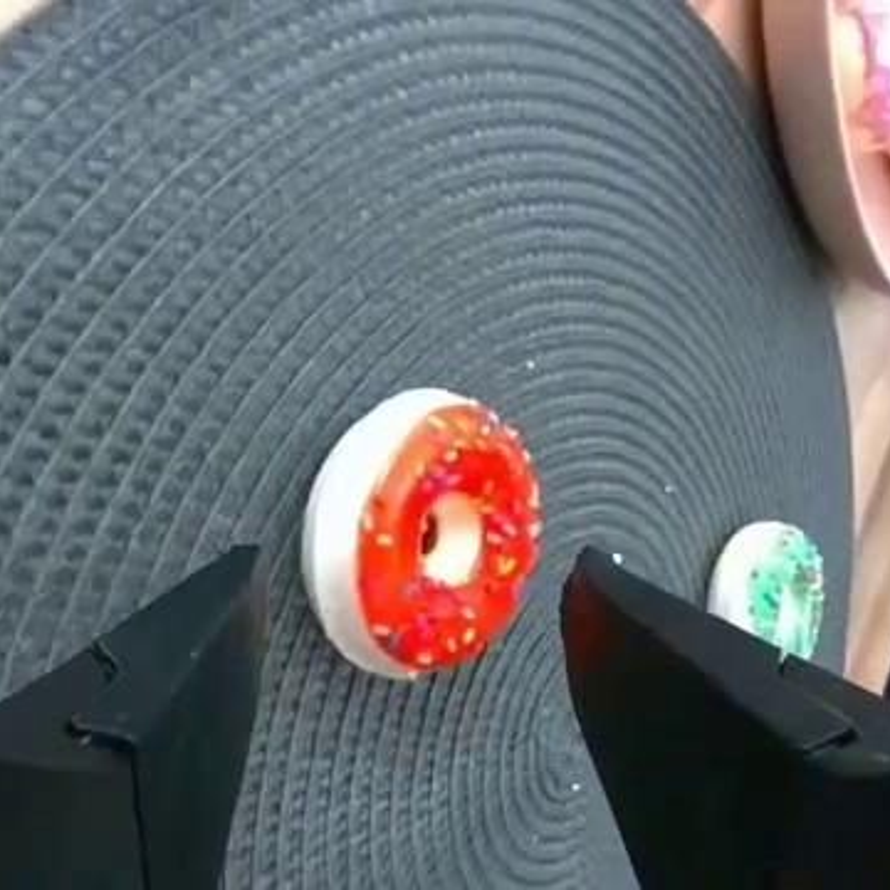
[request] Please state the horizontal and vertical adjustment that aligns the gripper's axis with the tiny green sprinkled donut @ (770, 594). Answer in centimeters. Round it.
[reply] Right: 11 centimeters, then down: 6 centimeters
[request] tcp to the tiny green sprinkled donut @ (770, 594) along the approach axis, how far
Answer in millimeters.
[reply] 104 millimeters
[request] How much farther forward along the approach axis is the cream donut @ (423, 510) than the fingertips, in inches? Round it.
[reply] 1 inch
